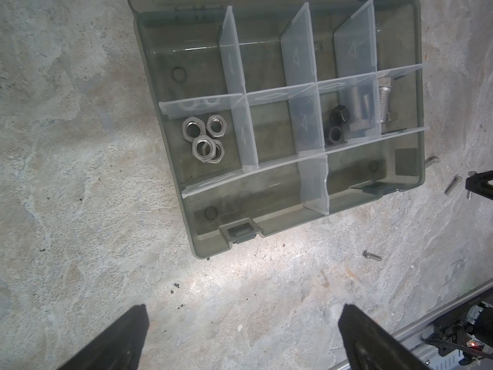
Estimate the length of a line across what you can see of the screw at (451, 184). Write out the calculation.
True size ≈ 4.2 cm
Edges: (444, 193), (460, 176)
Size in the image = √((460 − 444)² + (193 − 176)²) = 23 px
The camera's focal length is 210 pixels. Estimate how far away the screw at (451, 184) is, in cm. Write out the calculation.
Depth = focal length × true size ÷ size in the image = 210 × 4.2 ÷ 23 = 38.3 cm
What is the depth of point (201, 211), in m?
0.241
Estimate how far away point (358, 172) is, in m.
0.300
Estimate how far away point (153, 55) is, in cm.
20.8
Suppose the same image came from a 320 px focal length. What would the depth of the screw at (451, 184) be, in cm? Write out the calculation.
Depth = focal length × true size ÷ size in the image = 320 × 4.2 ÷ 23 = 58.4 cm
